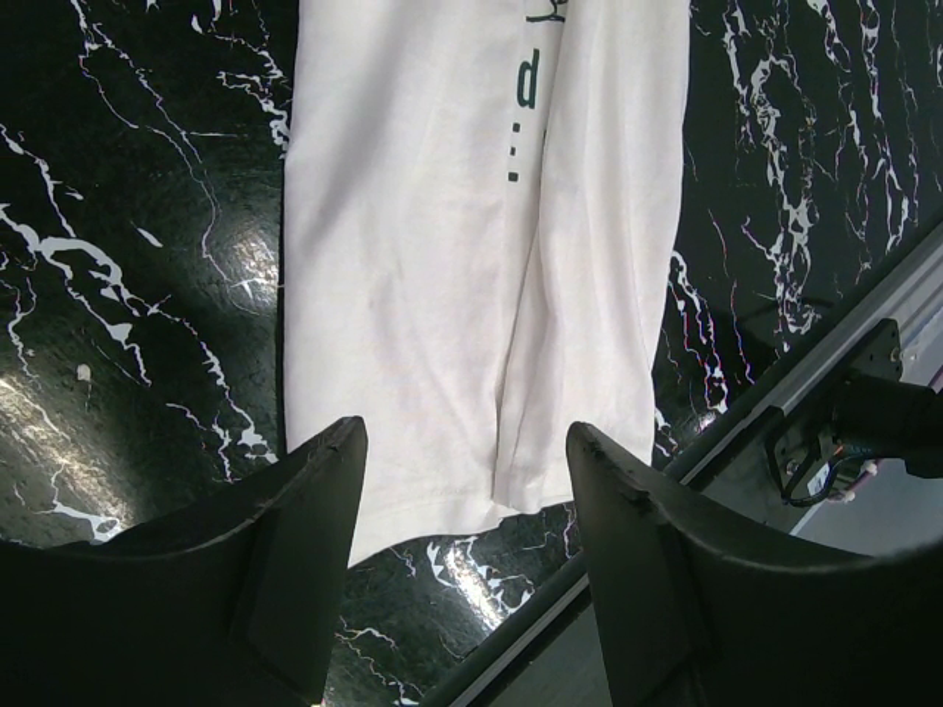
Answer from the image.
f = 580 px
distance left right from fingers to the white cloth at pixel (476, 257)?
0.1 inches right
How far forward, along the gripper's axis, is the white cloth from the tips of the jaws?
A) 6.0 inches
B) 9.5 inches
A)
